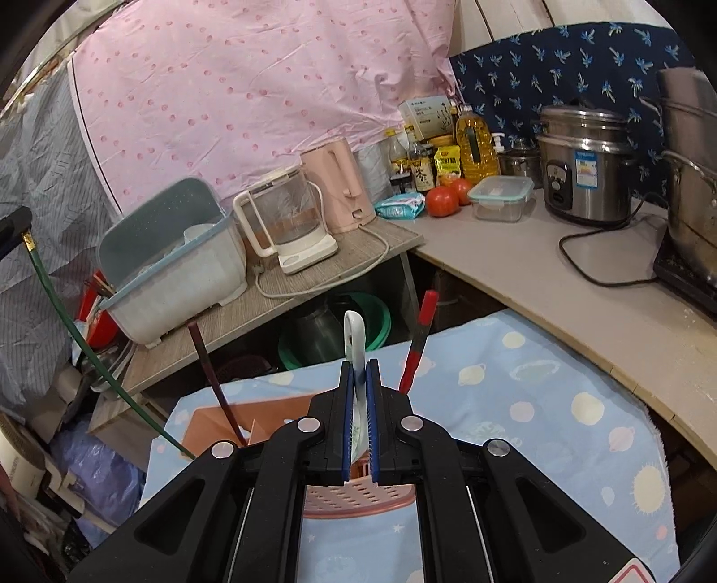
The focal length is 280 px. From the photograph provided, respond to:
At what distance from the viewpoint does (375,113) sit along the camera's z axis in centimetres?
80.2

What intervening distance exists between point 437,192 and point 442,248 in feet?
0.669

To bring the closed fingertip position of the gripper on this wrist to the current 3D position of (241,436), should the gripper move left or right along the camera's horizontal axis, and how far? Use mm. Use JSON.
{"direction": "left", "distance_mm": 113}

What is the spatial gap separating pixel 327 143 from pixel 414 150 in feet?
1.179

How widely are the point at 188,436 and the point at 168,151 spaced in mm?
779

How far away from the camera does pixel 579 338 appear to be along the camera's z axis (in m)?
0.272

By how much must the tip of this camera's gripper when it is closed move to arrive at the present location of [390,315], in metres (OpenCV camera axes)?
(0.090, 0.006, 0.709)

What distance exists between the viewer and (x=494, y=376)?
12.62 inches

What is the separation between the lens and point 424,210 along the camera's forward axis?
0.758 meters

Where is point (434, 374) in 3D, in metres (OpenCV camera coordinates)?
(0.099, 0.098, 0.359)

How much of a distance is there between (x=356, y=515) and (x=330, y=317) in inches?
21.13

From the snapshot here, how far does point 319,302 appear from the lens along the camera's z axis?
2.305ft

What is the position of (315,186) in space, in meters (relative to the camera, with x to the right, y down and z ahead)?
(-0.114, -0.288, 0.646)

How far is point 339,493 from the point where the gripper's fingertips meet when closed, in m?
0.140

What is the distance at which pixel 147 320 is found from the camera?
51.4 centimetres

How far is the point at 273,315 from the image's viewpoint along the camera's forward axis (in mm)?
523

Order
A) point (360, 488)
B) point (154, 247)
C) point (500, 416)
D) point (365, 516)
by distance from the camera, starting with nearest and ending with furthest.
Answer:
point (360, 488) → point (365, 516) → point (500, 416) → point (154, 247)

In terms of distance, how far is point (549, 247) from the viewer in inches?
17.25

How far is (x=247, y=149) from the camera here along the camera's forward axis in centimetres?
67.5

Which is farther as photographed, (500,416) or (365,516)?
(500,416)

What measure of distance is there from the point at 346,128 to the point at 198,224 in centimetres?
54.1

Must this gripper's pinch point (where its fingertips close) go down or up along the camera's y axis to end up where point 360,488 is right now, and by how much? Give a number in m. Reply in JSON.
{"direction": "down", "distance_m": 0.113}

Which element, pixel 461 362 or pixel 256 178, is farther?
pixel 256 178

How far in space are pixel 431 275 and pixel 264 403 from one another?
62.7cm

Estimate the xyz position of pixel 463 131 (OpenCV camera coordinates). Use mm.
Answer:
(285, -475, 631)

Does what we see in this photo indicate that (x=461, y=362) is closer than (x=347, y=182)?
Yes

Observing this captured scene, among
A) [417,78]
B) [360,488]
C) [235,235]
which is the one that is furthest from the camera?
[417,78]
